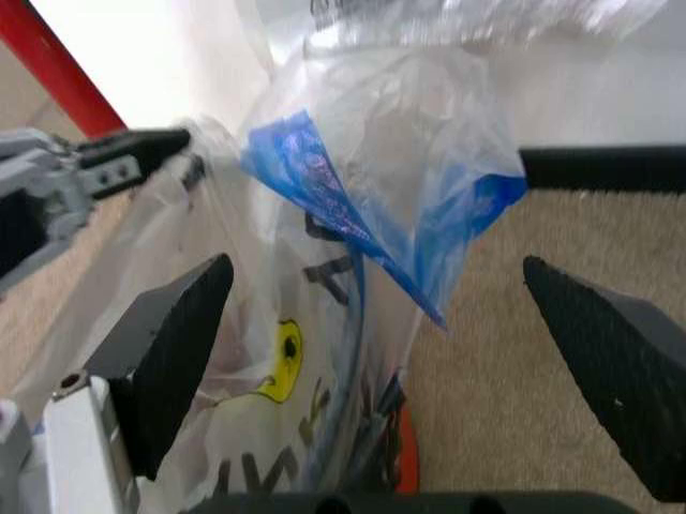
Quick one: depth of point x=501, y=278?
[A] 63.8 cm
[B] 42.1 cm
B
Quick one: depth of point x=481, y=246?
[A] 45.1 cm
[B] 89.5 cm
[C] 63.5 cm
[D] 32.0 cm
A
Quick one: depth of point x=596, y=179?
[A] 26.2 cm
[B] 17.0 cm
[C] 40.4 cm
C
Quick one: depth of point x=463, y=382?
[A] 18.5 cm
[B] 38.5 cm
B
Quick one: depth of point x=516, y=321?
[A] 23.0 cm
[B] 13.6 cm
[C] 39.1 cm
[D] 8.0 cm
C
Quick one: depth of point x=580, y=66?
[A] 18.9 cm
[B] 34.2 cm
B
